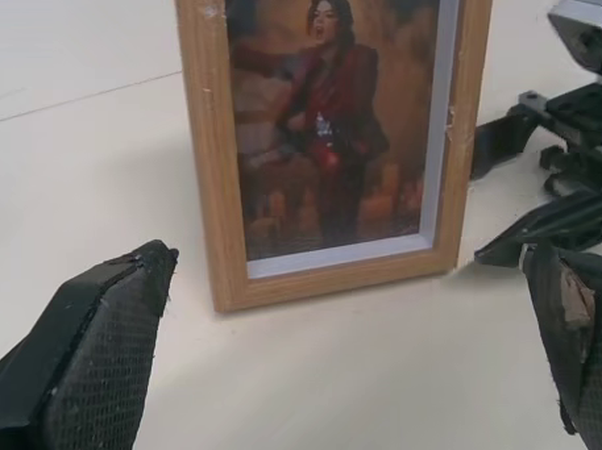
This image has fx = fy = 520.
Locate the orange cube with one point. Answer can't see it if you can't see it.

can't see it

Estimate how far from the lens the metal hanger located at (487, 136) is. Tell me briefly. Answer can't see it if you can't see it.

can't see it

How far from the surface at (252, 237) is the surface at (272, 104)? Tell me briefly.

The surface at (272, 104) and the surface at (252, 237) are 5.6 cm apart.

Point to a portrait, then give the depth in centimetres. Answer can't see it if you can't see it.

(332, 98), 20.2 cm

